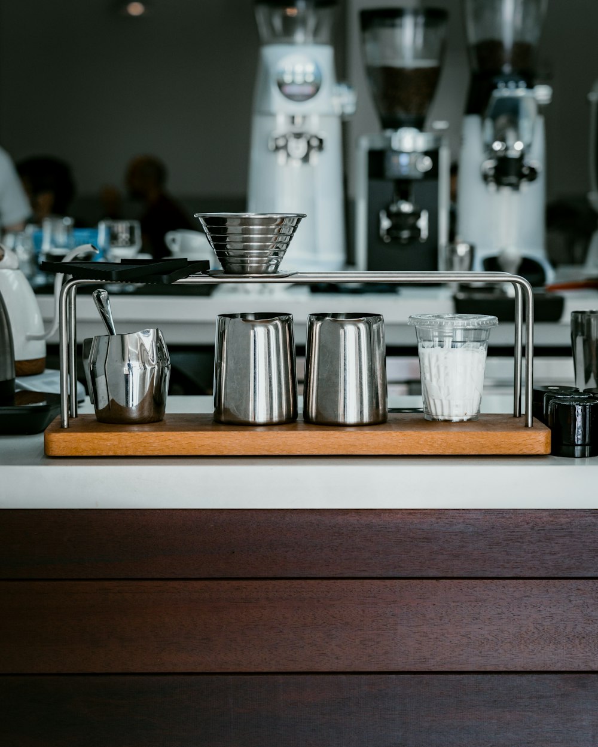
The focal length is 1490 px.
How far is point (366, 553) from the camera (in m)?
1.55
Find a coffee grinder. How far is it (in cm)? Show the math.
Position in the image: (402, 144)
Edges: (400, 269), (404, 9)
Span in pixels = √((404 - 400)² + (269 - 9)²) = 260 px
True span ≈ 52.8 cm
Distance from the camera = focal length · true span / span in pixels = 1490 · 52.8 / 260 = 302.6 cm
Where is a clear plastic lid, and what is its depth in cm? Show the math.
Position in the image: (454, 320)
Edges: (409, 320), (498, 321)
Span in pixels = √((498 - 409)² + (321 - 320)²) = 89 px
True span ≈ 9.5 cm
Distance from the camera = focal length · true span / span in pixels = 1490 · 9.5 / 89 = 159.0 cm
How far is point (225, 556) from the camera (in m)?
1.55
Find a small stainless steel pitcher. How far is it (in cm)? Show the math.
Position in the image: (254, 370)
Edges: (254, 314), (256, 423)
Span in pixels = √((256 - 254)² + (423 - 314)²) = 109 px
True span ≈ 11.7 cm
Distance from the camera = focal length · true span / span in pixels = 1490 · 11.7 / 109 = 159.9 cm
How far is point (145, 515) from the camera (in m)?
1.54
